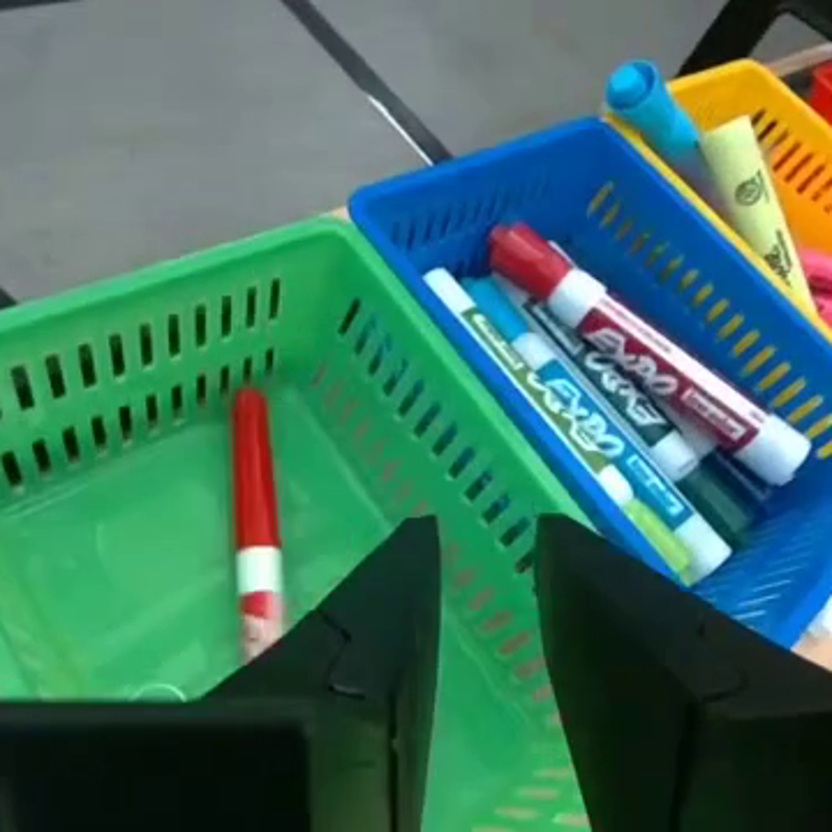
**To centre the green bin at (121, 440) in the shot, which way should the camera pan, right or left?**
left

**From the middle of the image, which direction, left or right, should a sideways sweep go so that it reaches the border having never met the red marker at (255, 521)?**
right

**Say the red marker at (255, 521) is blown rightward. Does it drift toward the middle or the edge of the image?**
the middle

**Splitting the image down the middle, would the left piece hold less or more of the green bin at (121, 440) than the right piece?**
more

